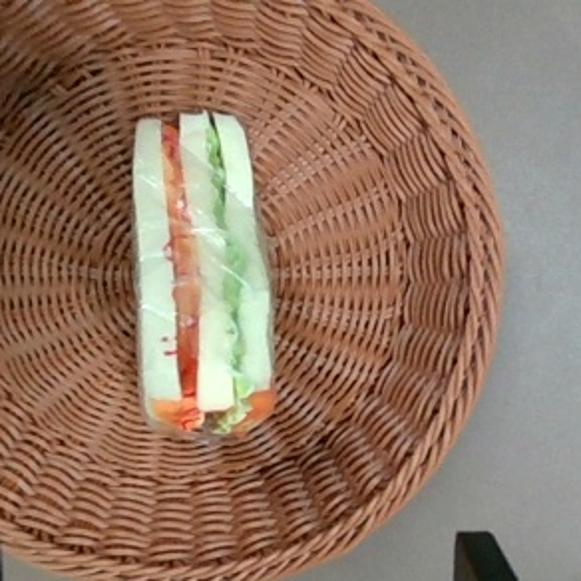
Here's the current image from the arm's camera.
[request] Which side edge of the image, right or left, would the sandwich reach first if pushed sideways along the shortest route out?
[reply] left
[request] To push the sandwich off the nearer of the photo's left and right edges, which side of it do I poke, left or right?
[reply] right
